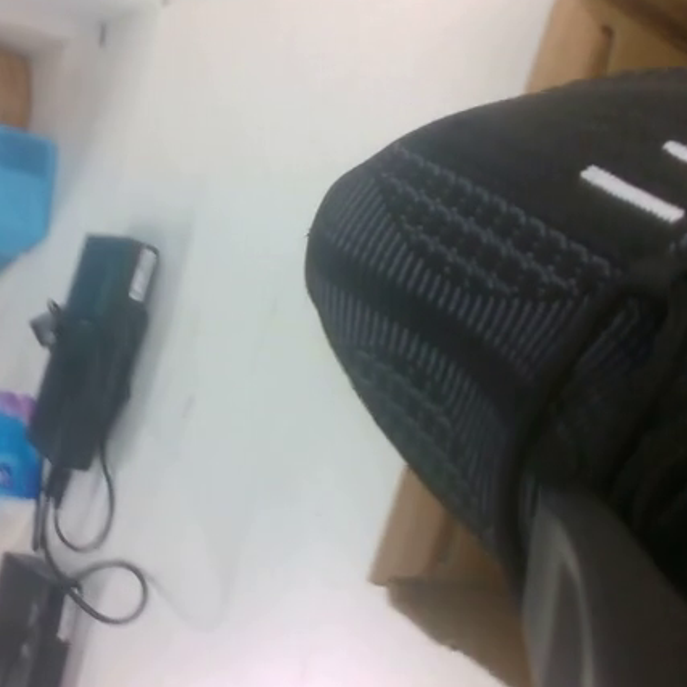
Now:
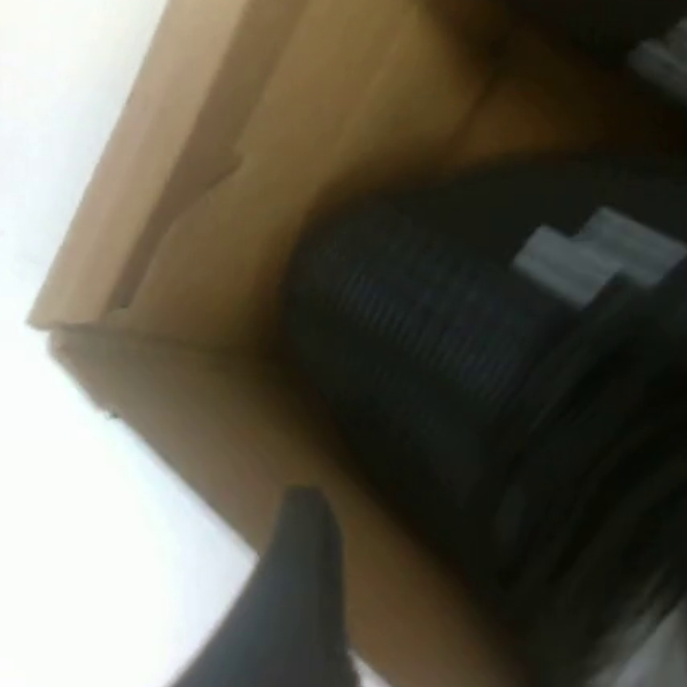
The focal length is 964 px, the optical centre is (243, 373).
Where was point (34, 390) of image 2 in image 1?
[336, 627]
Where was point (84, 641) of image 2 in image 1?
out of view
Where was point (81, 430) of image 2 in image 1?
[379, 660]
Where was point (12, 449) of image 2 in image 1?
[322, 683]
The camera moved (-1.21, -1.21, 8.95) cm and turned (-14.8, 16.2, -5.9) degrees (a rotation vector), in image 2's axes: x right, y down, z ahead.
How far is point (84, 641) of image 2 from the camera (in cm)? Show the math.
Match in image 1: out of view, so can't triangulate
Estimated depth ≈ 42.1 cm
